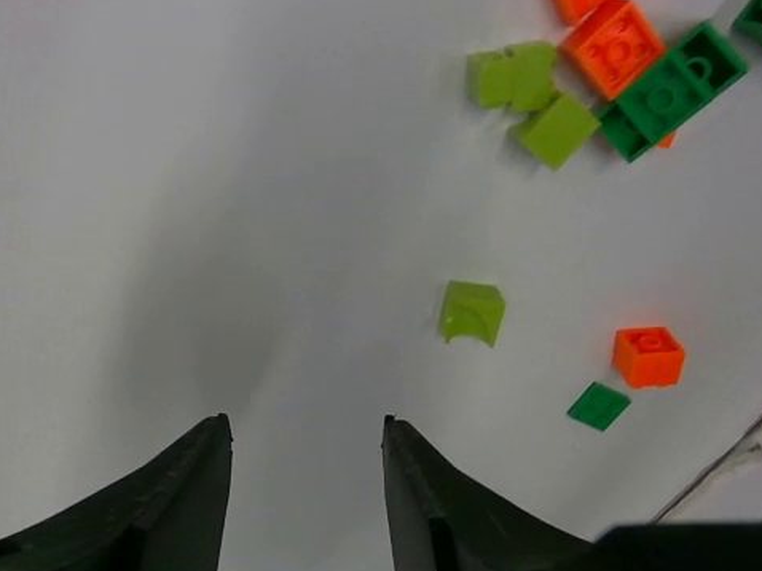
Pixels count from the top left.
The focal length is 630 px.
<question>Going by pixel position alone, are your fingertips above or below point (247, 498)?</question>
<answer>above</answer>
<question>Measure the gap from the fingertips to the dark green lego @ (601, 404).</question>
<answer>4.9 inches</answer>
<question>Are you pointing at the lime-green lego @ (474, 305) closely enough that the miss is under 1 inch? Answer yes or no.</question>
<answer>no</answer>
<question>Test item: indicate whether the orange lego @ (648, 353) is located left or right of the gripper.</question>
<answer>right</answer>
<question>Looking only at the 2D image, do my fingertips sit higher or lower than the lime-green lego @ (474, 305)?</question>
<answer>lower</answer>
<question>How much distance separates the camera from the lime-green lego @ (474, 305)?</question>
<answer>7.5 inches</answer>
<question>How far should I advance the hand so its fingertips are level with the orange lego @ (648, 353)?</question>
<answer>1.8 inches</answer>
